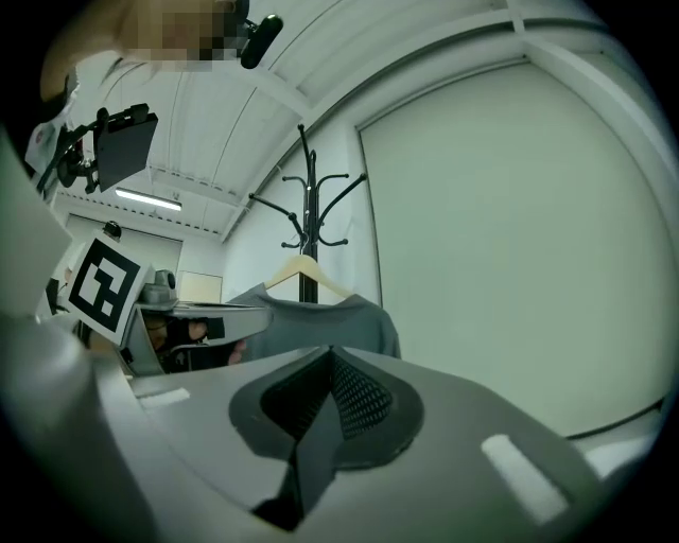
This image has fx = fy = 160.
How far apart are the spot at (298, 143) and the spot at (384, 168) in real space, point to point (millimetres)? Reply in plain English. Approximately 1147 mm.
Estimate the distance from the camera to the spot at (334, 189). Use millimetres. Reply in plain English. It's roughly 908 mm from the lens.
The spot at (334, 189) from the spot at (464, 256), distance (millimetres)? Reply in plain English. Approximately 771 mm.
At what distance from the camera does the spot at (260, 141) appear (millimetres)? Reply in plain English. Somewhere near 1408 mm.
Please compute the straight-line distance between the spot at (260, 141) and the spot at (399, 168). Use millimetres. Reply in plain English. roughly 1612 mm
